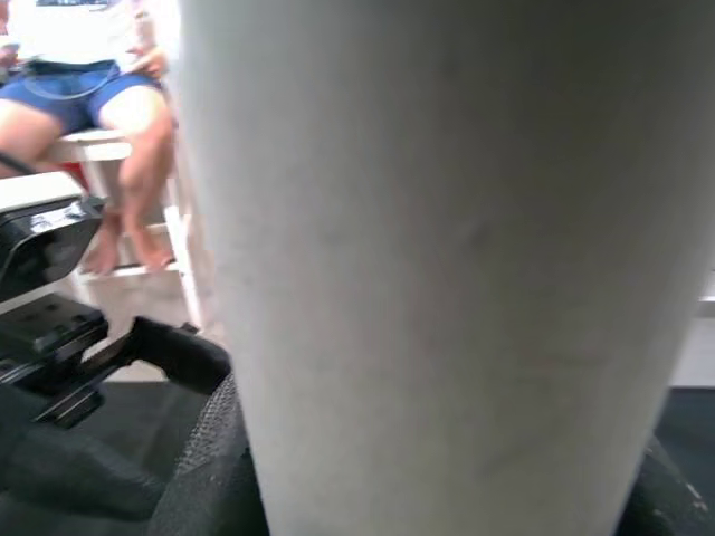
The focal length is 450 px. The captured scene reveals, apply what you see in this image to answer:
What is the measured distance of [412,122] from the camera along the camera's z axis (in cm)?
4.2

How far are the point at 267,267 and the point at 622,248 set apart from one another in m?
0.038

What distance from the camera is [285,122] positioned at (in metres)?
0.045

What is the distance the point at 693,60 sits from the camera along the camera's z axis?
0.130ft

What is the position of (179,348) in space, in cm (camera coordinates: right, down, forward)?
(-9.0, 4.0, 22.2)

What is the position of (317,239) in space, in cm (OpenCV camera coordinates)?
(-0.5, -0.3, 4.9)

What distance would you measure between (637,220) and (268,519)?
62 millimetres

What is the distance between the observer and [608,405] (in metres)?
0.055

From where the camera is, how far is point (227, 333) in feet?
0.205

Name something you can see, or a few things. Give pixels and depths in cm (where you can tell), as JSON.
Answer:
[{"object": "leg", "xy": [446, 245], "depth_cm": 4.6}, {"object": "seated person", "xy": [101, 101]}]

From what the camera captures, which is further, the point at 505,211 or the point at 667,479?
the point at 667,479

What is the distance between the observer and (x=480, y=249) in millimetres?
46

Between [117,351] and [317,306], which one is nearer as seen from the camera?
[317,306]

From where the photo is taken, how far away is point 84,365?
206 mm

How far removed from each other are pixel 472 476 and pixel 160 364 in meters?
0.211

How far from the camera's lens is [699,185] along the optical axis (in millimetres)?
45
